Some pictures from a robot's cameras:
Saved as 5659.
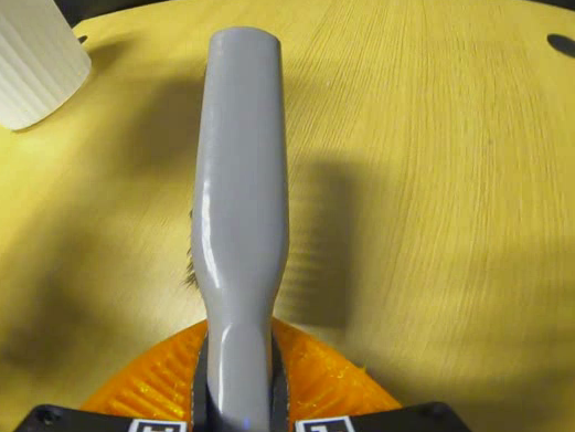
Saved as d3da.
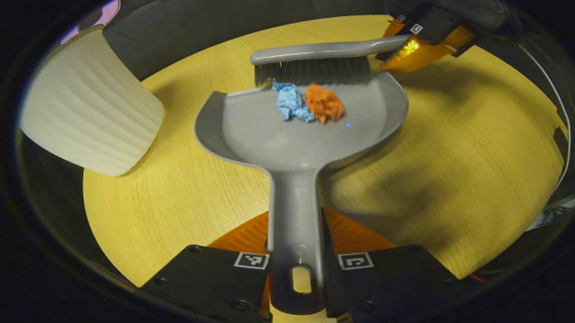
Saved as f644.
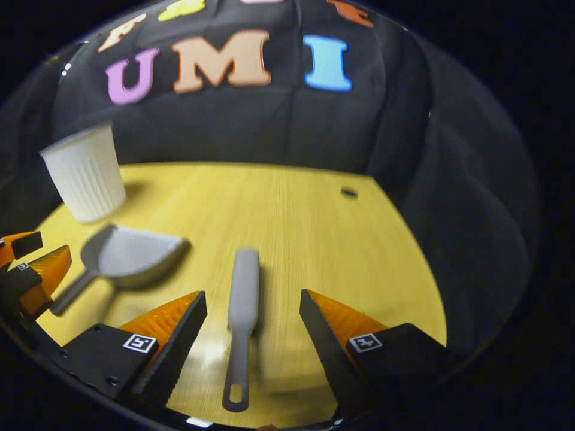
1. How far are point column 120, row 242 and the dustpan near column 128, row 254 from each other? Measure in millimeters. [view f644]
roughly 41 mm
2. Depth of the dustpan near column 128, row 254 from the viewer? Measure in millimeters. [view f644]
roughly 240 mm
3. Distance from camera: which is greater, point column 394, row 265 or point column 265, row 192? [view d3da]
point column 265, row 192
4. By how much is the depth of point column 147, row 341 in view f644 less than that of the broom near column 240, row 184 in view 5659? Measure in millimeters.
57 mm
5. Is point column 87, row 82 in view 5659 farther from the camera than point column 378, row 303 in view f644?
yes
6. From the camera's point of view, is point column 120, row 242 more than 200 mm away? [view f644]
yes
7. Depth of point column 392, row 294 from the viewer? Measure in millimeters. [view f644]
roughly 257 mm
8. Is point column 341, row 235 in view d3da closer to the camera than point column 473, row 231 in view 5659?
yes
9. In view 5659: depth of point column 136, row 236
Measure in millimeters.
roughly 209 mm
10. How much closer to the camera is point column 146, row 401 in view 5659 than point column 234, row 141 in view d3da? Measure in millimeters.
120 mm
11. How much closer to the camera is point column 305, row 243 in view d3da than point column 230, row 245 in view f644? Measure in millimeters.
185 mm
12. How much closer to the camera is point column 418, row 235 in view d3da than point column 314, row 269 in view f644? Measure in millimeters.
155 mm
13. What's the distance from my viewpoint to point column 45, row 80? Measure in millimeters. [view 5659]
roughly 283 mm
